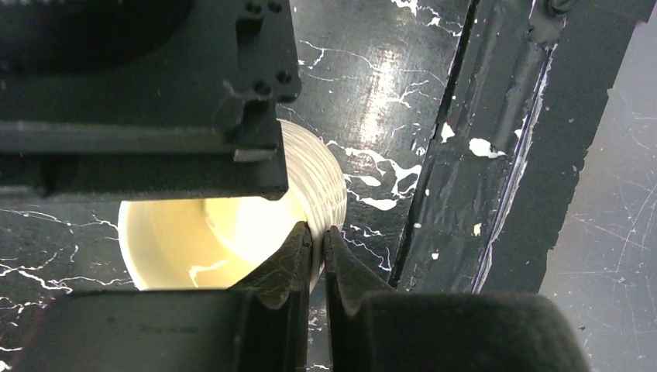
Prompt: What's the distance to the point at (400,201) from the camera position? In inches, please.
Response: Approx. 10 inches

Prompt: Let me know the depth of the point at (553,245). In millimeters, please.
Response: Approx. 269 millimeters

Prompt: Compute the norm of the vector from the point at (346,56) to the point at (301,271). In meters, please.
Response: Approx. 0.18 meters

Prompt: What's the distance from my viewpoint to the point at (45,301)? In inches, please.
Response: Approx. 10 inches

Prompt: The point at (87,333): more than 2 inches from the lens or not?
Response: Nope

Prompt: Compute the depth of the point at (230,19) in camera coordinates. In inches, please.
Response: Approx. 3 inches

